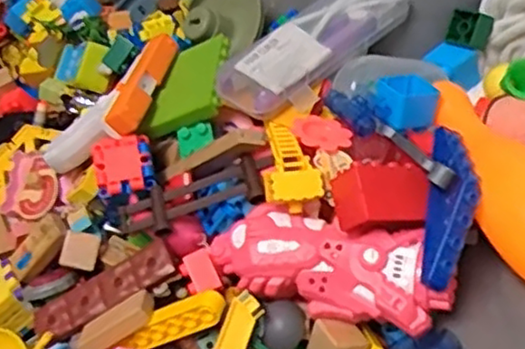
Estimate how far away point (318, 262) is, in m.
0.469
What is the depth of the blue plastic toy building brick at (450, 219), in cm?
46.7
